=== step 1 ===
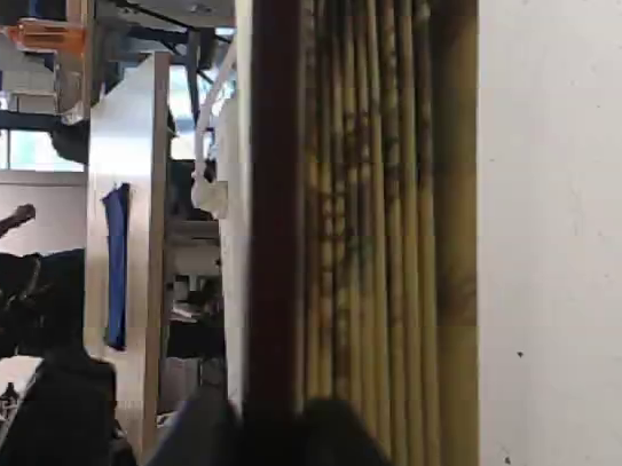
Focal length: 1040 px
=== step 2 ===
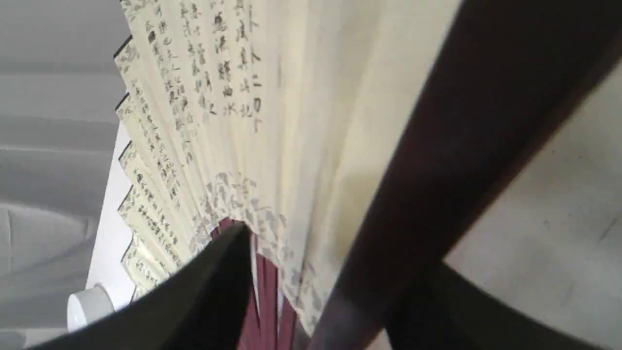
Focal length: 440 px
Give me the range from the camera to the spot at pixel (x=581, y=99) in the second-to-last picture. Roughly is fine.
Approx. 42cm
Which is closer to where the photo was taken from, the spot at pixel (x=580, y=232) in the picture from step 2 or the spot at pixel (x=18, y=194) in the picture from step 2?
The spot at pixel (x=580, y=232) in the picture from step 2
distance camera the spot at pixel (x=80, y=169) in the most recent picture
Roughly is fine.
Approx. 137cm
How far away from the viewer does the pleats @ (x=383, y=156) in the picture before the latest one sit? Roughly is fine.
Approx. 14cm
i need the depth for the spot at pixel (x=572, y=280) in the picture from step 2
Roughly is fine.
Approx. 12cm
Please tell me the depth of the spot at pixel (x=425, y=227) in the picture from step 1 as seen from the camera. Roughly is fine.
Approx. 14cm
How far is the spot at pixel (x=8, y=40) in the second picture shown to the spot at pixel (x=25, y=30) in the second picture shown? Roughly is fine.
Approx. 4cm
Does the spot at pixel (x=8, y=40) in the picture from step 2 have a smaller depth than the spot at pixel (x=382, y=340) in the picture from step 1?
No
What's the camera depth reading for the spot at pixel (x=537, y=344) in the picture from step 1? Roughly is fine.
Approx. 45cm
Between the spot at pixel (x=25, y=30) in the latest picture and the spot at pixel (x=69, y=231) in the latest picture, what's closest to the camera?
The spot at pixel (x=25, y=30) in the latest picture
